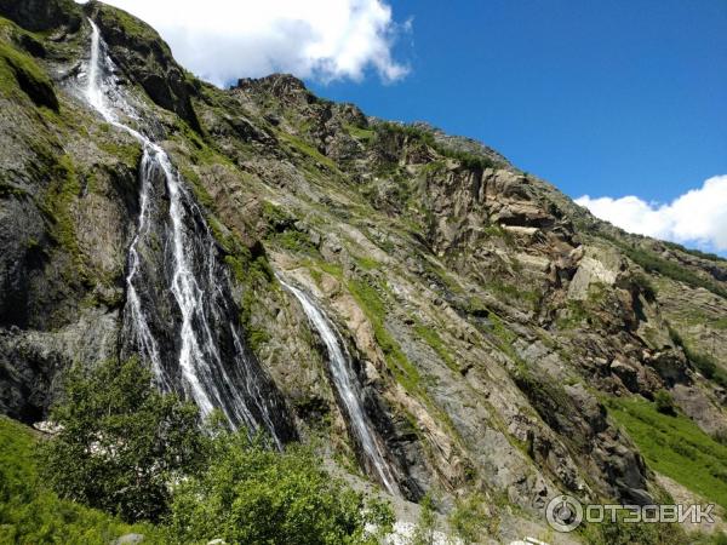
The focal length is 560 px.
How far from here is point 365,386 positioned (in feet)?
161

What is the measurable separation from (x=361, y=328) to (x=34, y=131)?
32383 millimetres

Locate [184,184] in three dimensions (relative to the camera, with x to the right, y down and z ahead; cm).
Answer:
(-1569, -771, 4916)

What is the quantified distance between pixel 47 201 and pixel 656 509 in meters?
70.9

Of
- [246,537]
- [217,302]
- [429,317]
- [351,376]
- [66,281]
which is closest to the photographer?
[246,537]

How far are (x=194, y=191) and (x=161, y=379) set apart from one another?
26.0 m

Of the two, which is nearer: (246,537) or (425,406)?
(246,537)

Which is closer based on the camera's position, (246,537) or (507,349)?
(246,537)

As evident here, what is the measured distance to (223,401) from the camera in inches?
1330

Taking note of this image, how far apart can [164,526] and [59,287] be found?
60.4ft

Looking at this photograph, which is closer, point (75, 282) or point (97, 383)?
point (97, 383)

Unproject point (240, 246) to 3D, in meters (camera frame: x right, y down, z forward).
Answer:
(-11.23, -2.38, 51.12)

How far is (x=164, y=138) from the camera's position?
66562 millimetres

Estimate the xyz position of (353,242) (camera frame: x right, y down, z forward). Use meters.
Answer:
(-1.44, -4.14, 78.12)

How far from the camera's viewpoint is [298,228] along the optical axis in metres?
73.9

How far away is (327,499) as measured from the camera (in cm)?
1747

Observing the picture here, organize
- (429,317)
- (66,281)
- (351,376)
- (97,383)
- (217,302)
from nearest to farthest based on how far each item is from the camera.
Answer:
1. (97,383)
2. (66,281)
3. (217,302)
4. (351,376)
5. (429,317)

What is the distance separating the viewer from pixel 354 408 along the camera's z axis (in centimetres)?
4534

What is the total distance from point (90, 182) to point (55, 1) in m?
50.3

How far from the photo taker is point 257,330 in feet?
145

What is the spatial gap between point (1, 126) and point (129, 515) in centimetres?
2718

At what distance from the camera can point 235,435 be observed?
66.1 ft

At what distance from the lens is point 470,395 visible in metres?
56.2
